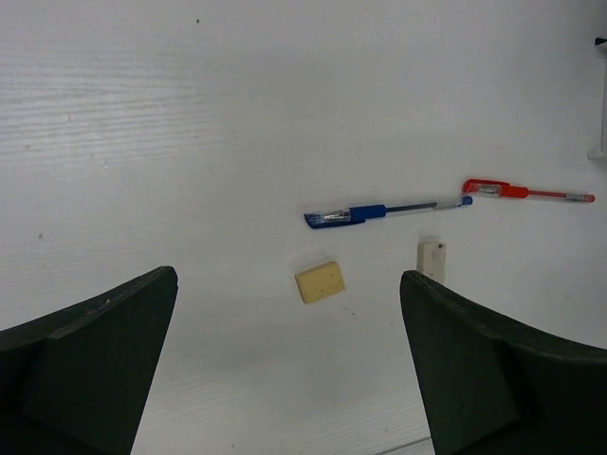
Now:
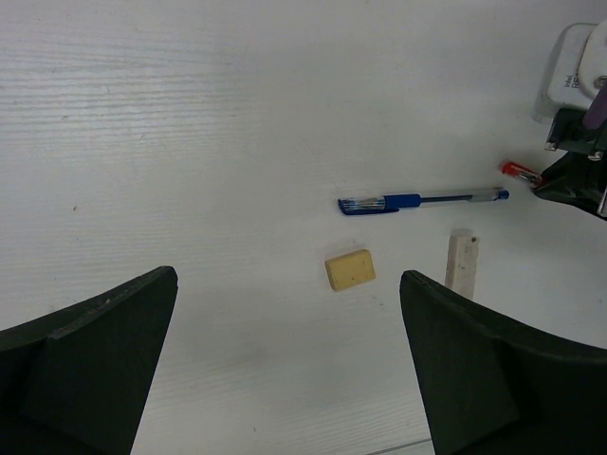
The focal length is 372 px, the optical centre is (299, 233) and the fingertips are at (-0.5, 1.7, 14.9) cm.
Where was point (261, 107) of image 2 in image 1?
[223, 128]
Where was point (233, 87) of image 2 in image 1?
[195, 110]
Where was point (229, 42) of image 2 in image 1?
[188, 66]
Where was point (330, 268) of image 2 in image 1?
[300, 282]
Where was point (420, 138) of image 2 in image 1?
[383, 150]
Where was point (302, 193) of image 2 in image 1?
[268, 210]
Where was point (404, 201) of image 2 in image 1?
[370, 212]
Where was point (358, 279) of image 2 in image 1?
[328, 291]
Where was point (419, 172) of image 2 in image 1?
[383, 183]
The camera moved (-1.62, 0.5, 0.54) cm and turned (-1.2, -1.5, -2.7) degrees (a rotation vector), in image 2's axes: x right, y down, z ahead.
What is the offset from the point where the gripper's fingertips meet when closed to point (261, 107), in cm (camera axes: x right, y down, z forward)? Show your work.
Match in image 1: (223, 128)
Lens distortion: small
Without the rotation = (223, 128) rotated by (1.2, 1.5, 2.7) degrees = (238, 117)
Parallax in x = 238 - 261 = -23 px
Pixels from centre = 238 - 299 = -61 px
Depth = (focal length × move right - pixels from centre × move ahead) / parallax = (372 × (-1.62) - (-61) × 0.54) / (-23) = (-602.64 - (-32.94)) / (-23) = -569.7 / (-23) = 24.8 cm
Right of the camera = (x - centre x) × depth / focal length = (261 - 299) × 24.8 / 372 = -2.5 cm
Down from the camera = (y - centre y) × depth / focal length = (107 - 233) × 24.8 / 372 = -8.4 cm
From the fingertips = (right, down, depth) - fingertips = (-2.5, -8.4, 24.8) - (-0.5, 1.7, 14.9) = (-2.0, -10.1, 9.9) cm
Between the fingers? no
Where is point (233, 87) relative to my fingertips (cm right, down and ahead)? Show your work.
Match in image 1: (195, 110)
Lens distortion: small
Without the rotation = (195, 110) rotated by (1.2, 1.5, 2.7) degrees = (211, 98)
Parallax in x = 211 - 233 = -22 px
Pixels from centre = 211 - 299 = -88 px
Depth = (focal length × move right - pixels from centre × move ahead) / parallax = (372 × (-1.62) - (-88) × 0.54) / (-22) = (-602.64 - (-47.52)) / (-22) = -555.12 / (-22) = 25.2 cm
Right of the camera = (x - centre x) × depth / focal length = (233 - 299) × 25.2 / 372 = -4.5 cm
Down from the camera = (y - centre y) × depth / focal length = (87 - 233) × 25.2 / 372 = -9.9 cm
From the fingertips = (right, down, depth) - fingertips = (-4.5, -9.9, 25.2) - (-0.5, 1.7, 14.9) = (-4.0, -11.6, 10.3) cm
Between the fingers? no
